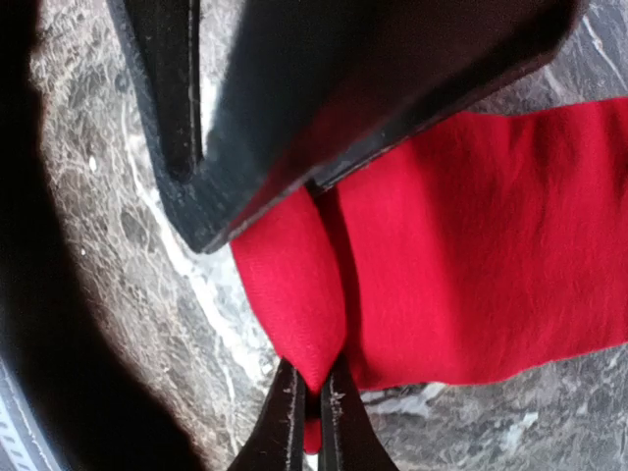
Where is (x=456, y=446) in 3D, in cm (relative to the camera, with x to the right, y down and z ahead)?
(5.3, 7.4, 9.4)

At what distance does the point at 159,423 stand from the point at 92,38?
161mm

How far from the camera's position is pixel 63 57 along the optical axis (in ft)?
0.353

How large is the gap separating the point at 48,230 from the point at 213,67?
3.80 inches

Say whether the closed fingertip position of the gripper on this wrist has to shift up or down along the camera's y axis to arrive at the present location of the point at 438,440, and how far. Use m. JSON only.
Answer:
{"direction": "down", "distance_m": 0.040}

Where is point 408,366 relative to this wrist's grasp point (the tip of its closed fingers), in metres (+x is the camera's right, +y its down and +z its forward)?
(0.028, 0.007, 0.006)

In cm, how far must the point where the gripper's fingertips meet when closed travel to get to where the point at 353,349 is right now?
1.5

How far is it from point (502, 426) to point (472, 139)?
0.096 m

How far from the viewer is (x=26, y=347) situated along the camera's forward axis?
0.126 m

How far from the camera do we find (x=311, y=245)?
0.074m

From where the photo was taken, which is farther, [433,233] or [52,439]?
[52,439]

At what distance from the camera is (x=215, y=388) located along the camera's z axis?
10.7cm

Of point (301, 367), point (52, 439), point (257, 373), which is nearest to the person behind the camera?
point (301, 367)

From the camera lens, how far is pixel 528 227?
0.077 meters

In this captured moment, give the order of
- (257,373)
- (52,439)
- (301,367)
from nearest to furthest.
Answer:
1. (301,367)
2. (257,373)
3. (52,439)

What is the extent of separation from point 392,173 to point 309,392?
0.056 m

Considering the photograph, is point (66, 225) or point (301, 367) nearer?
point (301, 367)

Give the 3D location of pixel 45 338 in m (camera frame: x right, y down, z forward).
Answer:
(-0.122, 0.048, 0.122)

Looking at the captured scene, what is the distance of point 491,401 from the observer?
91 mm

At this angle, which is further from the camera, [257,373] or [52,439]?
[52,439]

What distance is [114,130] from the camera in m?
0.105

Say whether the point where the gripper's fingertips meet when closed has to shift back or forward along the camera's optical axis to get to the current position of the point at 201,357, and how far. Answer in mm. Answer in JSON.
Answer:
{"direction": "forward", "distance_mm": 26}

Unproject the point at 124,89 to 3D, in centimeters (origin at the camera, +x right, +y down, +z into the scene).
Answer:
(-6.6, -5.3, 10.3)

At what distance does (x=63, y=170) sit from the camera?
111 millimetres

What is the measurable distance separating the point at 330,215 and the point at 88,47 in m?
0.122

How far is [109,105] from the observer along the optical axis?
104 millimetres
